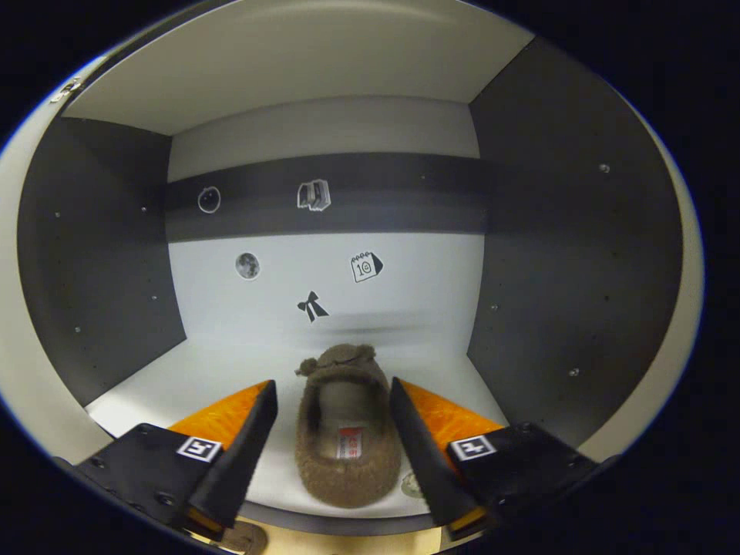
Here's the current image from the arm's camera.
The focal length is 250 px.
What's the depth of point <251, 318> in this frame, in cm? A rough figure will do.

Around 34 cm.

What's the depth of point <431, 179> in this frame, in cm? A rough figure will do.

Around 30 cm.

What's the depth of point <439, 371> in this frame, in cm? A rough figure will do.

Around 31 cm.

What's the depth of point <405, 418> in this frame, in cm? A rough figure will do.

Around 11 cm.

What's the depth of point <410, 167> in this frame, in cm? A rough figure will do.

Around 29 cm.

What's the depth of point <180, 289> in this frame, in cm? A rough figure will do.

Around 32 cm.

